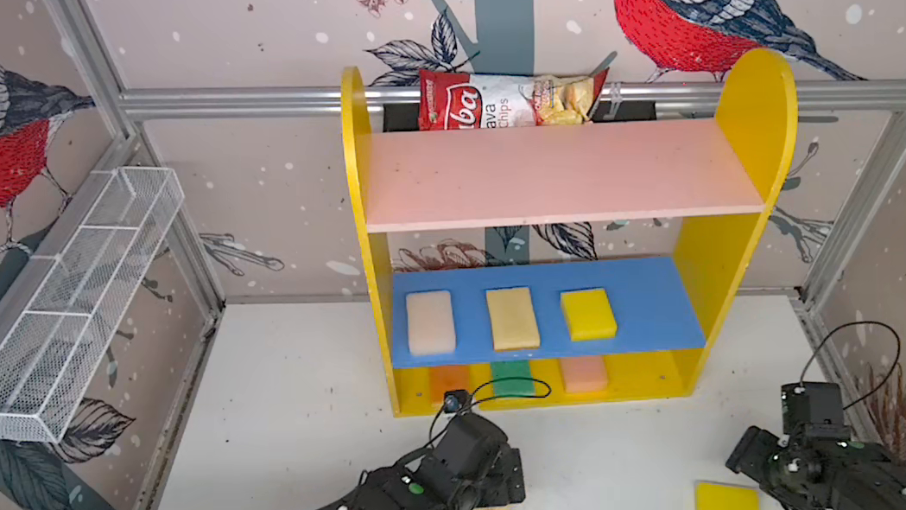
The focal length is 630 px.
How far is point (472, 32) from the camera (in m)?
0.908
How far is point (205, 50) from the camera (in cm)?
90.9
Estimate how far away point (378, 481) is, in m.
0.622
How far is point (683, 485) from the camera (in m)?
0.980
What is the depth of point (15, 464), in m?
0.764
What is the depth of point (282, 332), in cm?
120.3
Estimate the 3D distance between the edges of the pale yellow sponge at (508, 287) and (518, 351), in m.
0.112
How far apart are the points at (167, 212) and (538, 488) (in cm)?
70.4
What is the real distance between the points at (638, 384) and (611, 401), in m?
0.057
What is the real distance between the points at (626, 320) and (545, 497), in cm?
30.4
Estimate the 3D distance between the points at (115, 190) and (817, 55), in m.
1.044
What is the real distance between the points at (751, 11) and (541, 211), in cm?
44.9
